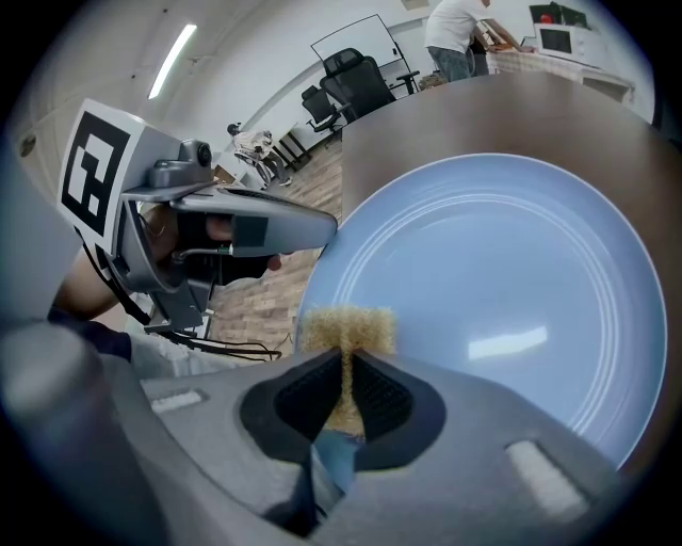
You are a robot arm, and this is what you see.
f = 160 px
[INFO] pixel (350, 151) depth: 299 mm
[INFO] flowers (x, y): not in view
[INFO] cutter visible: false
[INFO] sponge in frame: true
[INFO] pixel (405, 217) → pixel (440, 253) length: 43 mm
